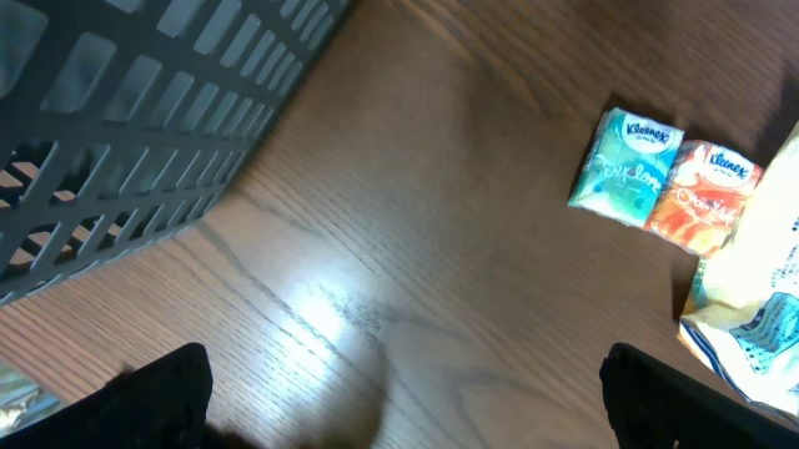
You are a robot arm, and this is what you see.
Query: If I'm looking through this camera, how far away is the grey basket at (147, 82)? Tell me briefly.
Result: The depth of the grey basket at (147, 82) is 0.152 meters.
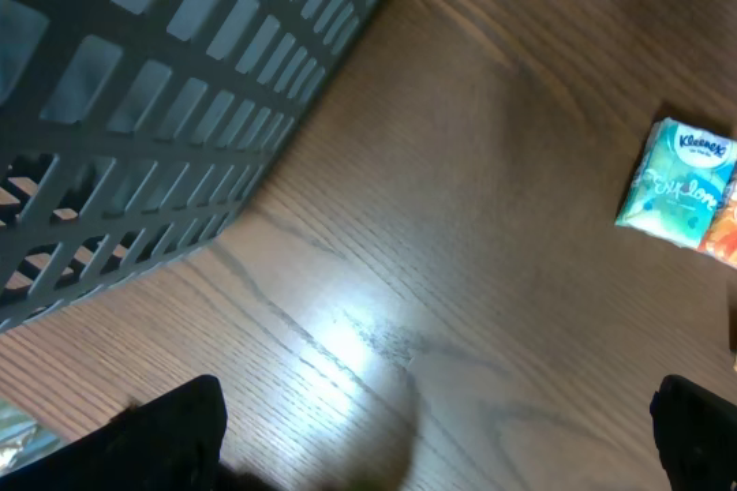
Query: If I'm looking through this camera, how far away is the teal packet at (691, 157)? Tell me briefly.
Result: The depth of the teal packet at (691, 157) is 0.281 meters.
